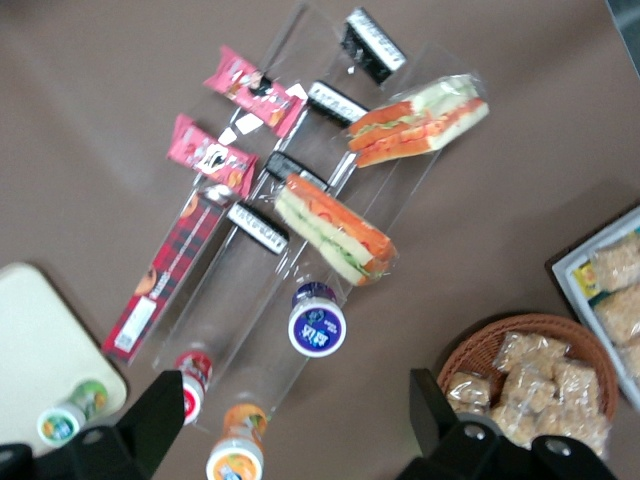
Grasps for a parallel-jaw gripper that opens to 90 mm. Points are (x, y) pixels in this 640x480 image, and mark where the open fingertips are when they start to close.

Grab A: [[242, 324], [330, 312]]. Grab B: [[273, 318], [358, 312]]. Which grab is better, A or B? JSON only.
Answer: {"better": "B", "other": "finger_hits_object"}

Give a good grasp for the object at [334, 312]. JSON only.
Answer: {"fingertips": [[279, 322], [352, 314]]}

